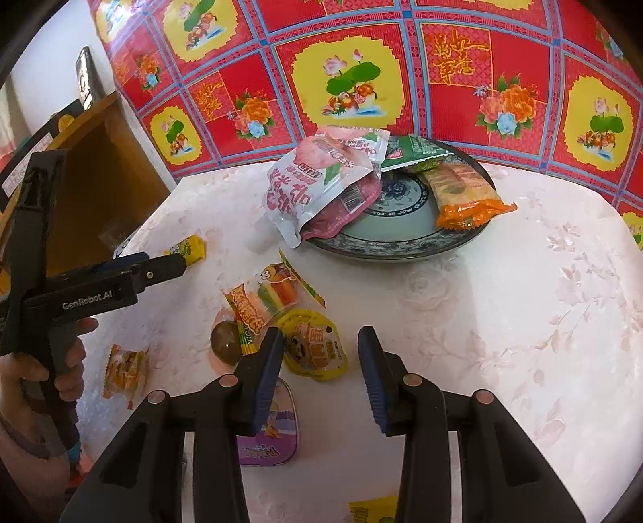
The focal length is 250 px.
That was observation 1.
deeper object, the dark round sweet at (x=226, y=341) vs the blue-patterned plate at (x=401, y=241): blue-patterned plate
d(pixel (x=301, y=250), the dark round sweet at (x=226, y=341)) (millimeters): 84
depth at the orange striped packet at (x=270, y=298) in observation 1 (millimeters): 135
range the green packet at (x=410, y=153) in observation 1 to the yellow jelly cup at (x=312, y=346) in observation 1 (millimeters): 156
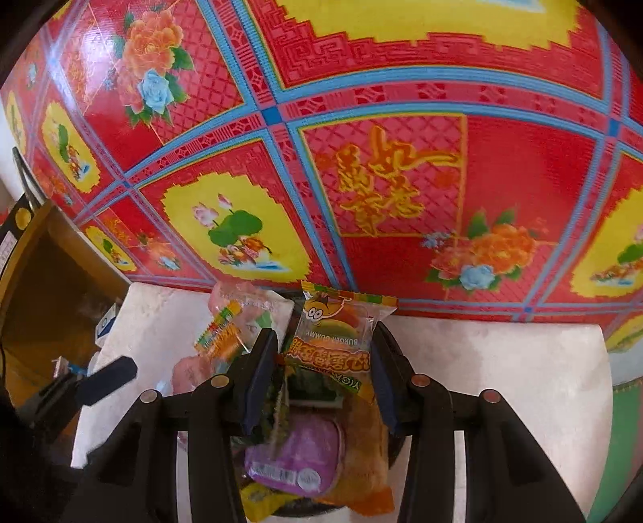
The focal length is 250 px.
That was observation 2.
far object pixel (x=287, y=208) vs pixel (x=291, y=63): pixel (x=287, y=208)
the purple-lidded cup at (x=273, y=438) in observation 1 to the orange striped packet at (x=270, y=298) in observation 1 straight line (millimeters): 75
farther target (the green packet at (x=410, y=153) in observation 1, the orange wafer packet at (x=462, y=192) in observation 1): green packet
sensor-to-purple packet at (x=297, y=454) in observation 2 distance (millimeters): 99
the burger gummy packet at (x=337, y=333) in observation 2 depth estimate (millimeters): 111
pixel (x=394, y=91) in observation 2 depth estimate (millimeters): 66
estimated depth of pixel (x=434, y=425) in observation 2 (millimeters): 55
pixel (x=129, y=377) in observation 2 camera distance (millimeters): 118
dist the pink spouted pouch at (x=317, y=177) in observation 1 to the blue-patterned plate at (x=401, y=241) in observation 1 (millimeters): 68
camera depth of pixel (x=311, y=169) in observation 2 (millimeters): 105
